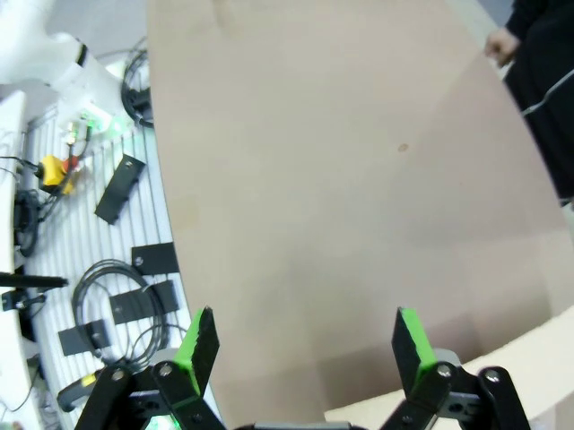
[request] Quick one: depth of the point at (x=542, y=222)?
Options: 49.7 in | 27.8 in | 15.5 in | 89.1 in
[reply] 15.5 in
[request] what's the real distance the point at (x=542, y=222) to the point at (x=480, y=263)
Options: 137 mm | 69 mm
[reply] 137 mm
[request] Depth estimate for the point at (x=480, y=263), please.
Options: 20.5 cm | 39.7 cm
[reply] 39.7 cm
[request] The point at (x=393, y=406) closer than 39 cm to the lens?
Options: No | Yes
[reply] Yes
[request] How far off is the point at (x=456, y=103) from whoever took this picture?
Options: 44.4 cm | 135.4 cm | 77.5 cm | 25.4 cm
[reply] 44.4 cm
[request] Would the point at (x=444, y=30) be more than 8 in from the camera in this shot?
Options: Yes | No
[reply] Yes
